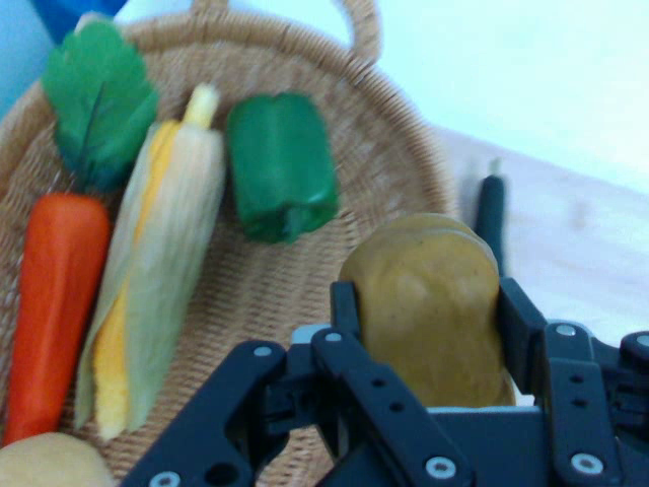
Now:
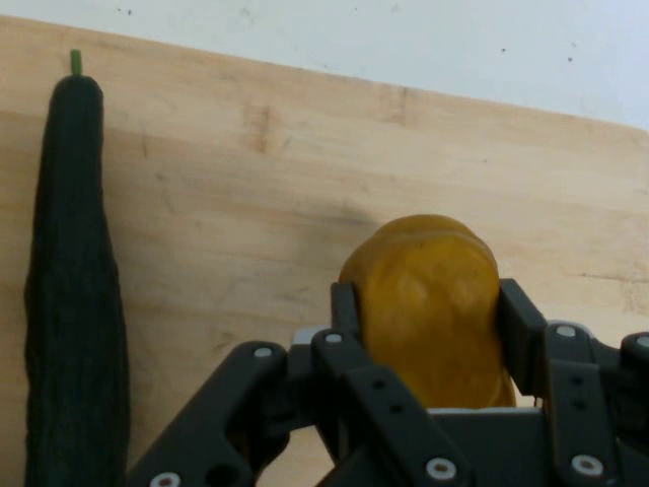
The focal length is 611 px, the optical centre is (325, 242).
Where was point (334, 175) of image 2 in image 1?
[624, 250]
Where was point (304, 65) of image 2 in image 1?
[599, 174]
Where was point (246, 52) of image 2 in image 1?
[563, 161]
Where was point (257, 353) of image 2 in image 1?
on the gripper
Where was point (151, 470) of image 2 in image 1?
on the gripper
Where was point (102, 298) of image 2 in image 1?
hidden
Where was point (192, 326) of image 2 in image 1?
hidden
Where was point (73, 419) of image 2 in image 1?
hidden
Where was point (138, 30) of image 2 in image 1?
[499, 140]
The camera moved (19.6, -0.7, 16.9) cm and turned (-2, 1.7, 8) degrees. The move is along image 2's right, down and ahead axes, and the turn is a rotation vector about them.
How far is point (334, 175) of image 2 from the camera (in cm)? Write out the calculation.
Match in image 1: (624, 250)
Lens distortion: small
Corrected for the turn = (624, 250) rotated by (2, -1.7, -8) degrees = (599, 189)
Shift in x = 599 - 334 = 265 px
Pixels from centre = 599 - 325 = 274 px
Depth = (focal length · move right - pixels from centre · move ahead) / shift = (611 · 19.6 - 274 · 16.9) / 265 = (11975.6 - 4630.6) / 265 = 7345 / 265 = 27.7 cm
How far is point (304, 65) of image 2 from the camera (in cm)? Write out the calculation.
Match in image 1: (599, 174)
Lens distortion: small
Corrected for the turn = (599, 174) rotated by (2, -1.7, -8) degrees = (566, 117)
Shift in x = 566 - 304 = 262 px
Pixels from centre = 566 - 325 = 241 px
Depth = (focal length · move right - pixels from centre · move ahead) / shift = (611 · 19.6 - 241 · 16.9) / 262 = (11975.6 - 4072.9) / 262 = 7902.7 / 262 = 30.2 cm
